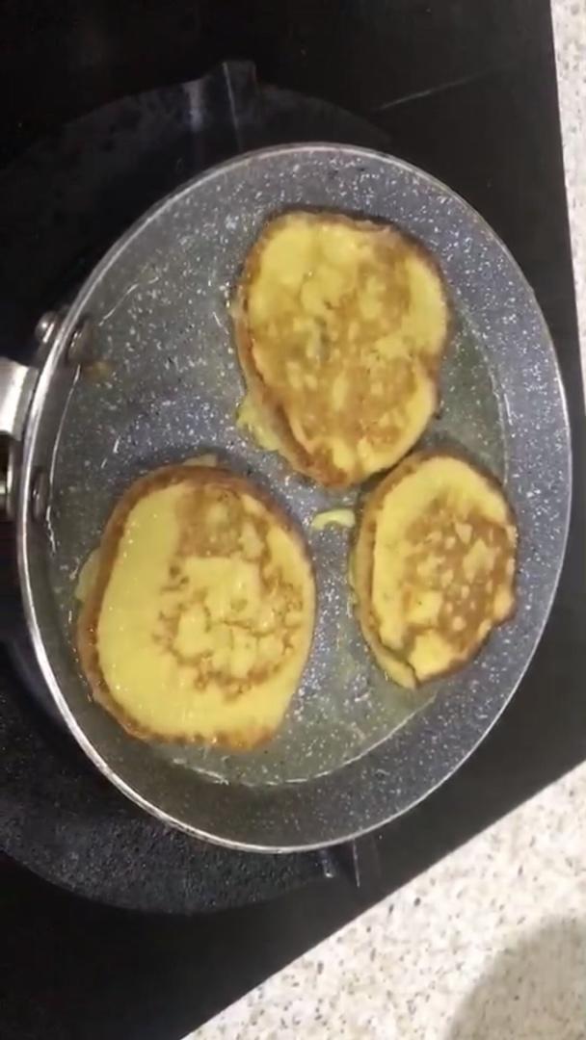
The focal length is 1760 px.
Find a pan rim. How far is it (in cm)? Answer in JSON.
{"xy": [27, 484], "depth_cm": 59.7}
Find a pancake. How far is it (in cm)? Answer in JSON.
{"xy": [198, 611], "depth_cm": 67.4}
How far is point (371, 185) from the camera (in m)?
0.695
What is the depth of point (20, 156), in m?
0.664
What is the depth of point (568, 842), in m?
0.863
